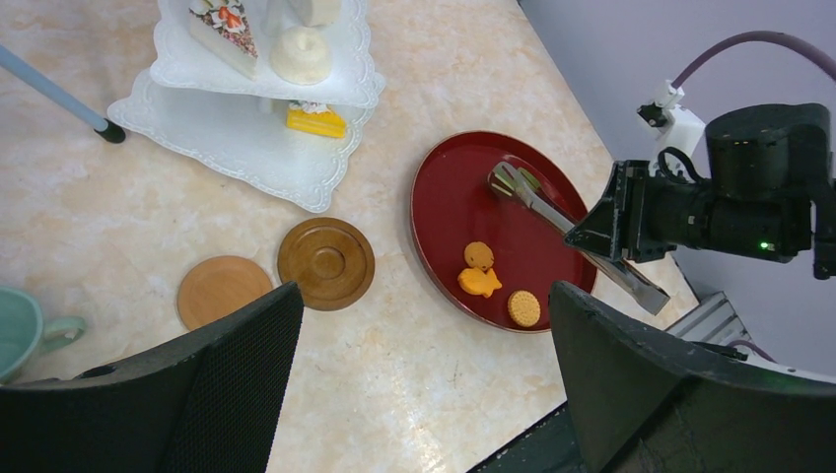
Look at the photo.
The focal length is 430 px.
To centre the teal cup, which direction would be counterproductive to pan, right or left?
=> right
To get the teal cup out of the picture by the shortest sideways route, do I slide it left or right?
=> left
